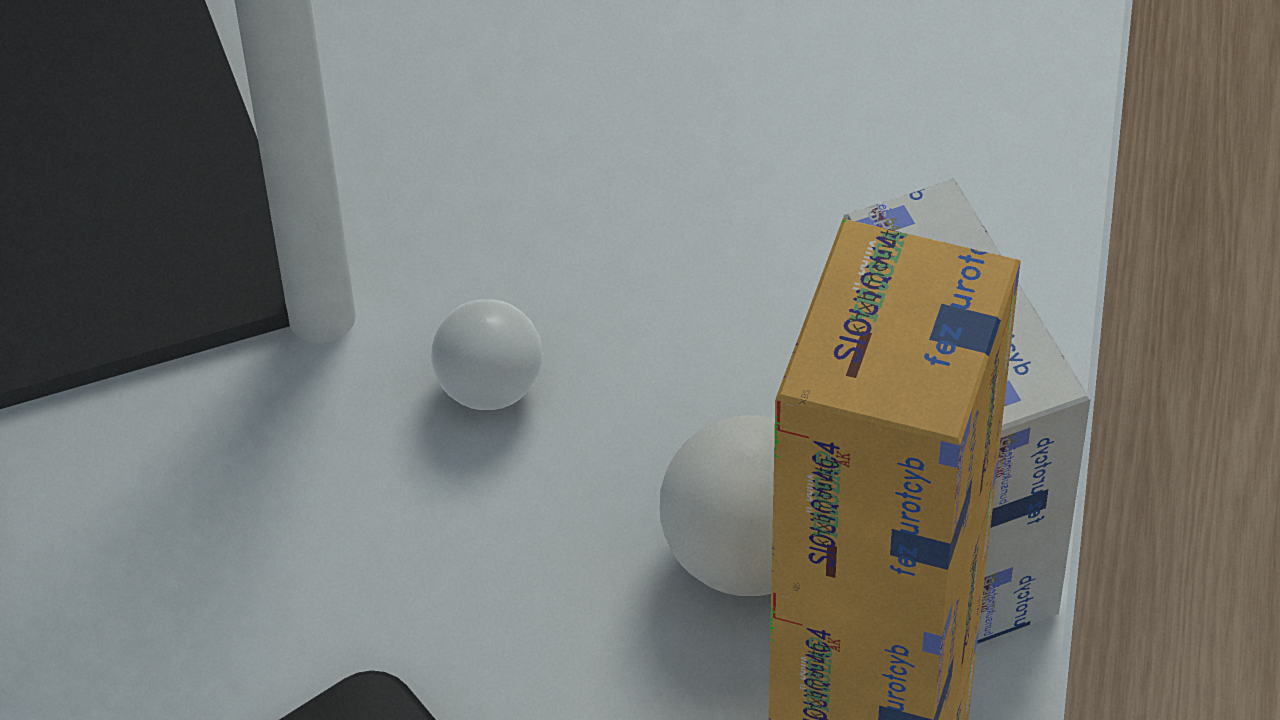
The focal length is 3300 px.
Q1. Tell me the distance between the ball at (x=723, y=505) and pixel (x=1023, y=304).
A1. 85 mm

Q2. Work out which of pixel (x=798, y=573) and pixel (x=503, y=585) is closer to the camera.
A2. pixel (x=798, y=573)

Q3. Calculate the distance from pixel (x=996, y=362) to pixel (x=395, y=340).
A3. 243 mm

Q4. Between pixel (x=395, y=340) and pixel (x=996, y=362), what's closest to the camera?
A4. pixel (x=996, y=362)

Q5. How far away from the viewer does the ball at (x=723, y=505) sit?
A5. 762 mm

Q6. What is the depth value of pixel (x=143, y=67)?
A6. 893 mm

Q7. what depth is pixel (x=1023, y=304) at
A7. 734 mm

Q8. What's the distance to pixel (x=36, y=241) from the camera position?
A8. 856 mm

